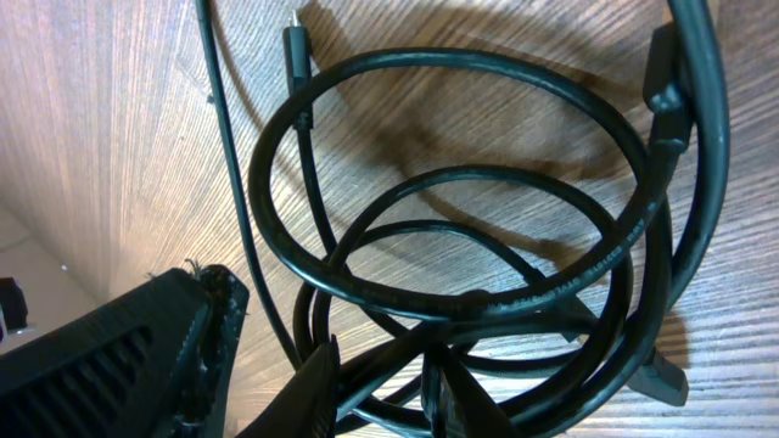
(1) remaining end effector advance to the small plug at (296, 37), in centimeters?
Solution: approx. 9.5 cm
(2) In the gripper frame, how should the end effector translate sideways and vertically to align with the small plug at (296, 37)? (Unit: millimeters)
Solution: left: 35 mm / up: 72 mm
